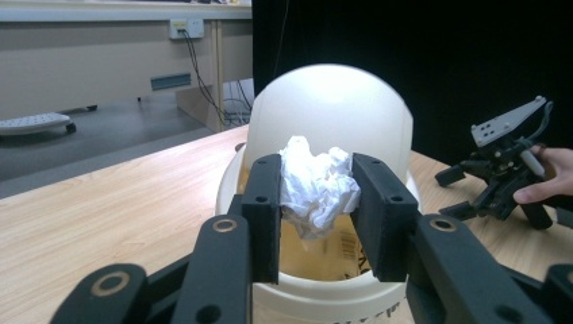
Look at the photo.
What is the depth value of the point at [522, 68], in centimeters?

82.2 cm

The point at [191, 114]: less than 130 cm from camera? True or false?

false

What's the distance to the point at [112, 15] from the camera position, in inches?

48.4 in

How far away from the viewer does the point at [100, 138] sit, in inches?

67.0 in

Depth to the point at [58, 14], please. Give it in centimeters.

110.9 cm

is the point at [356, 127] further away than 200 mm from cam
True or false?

false

